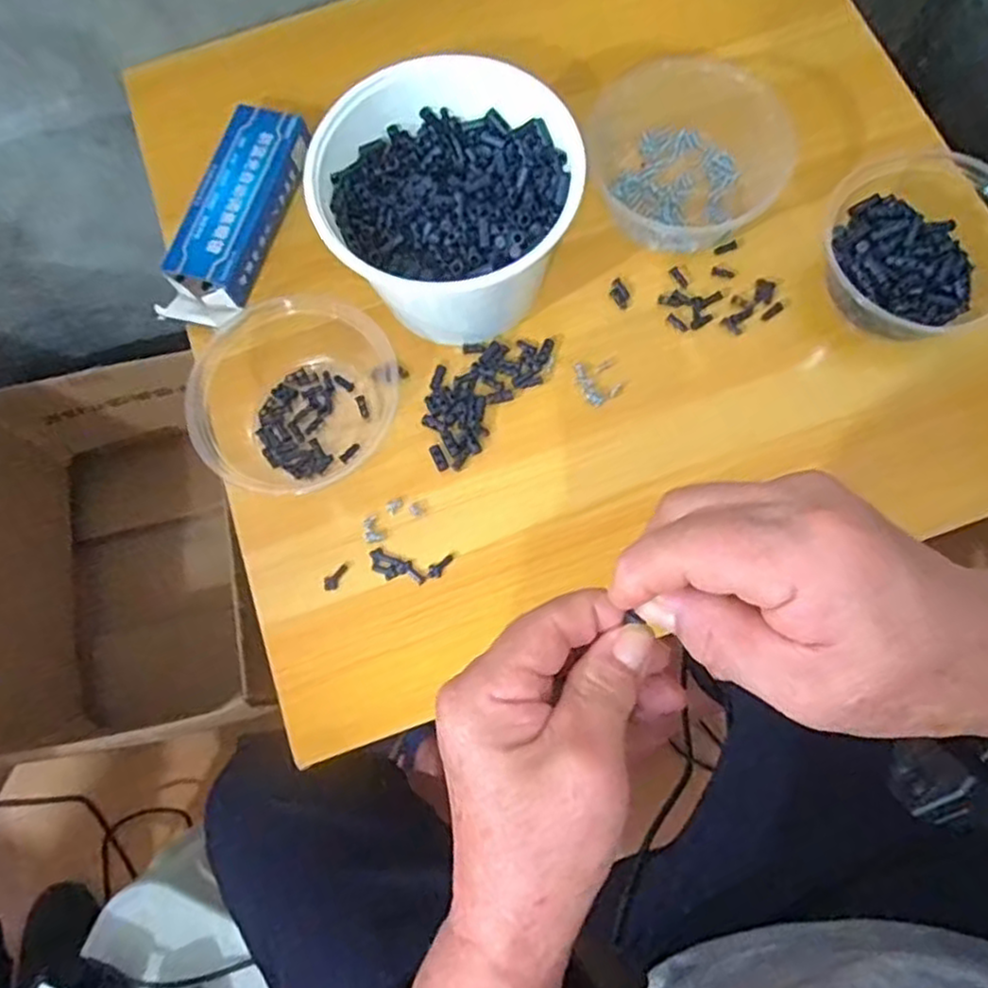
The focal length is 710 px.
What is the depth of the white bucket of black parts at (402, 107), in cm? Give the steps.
Edge pixels: (446, 54), (446, 346)
True size ≈ 19.7 cm
Size in the image = 346 − 54 = 292 px
Depth = focal length × true size / size in the image = 710 × 19.7 / 292 = 47.9 cm
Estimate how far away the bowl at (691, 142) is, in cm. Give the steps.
Edge pixels: (587, 150), (797, 150)
True size ≈ 14.9 cm
Size in the image = 797 − 587 = 210 px
Depth = focal length × true size / size in the image = 710 × 14.9 / 210 = 50.4 cm
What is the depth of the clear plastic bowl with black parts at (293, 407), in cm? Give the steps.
Edge pixels: (185, 395), (400, 395)
True size ≈ 14.7 cm
Size in the image = 400 − 185 = 215 px
Depth = focal length × true size / size in the image = 710 × 14.7 / 215 = 48.5 cm
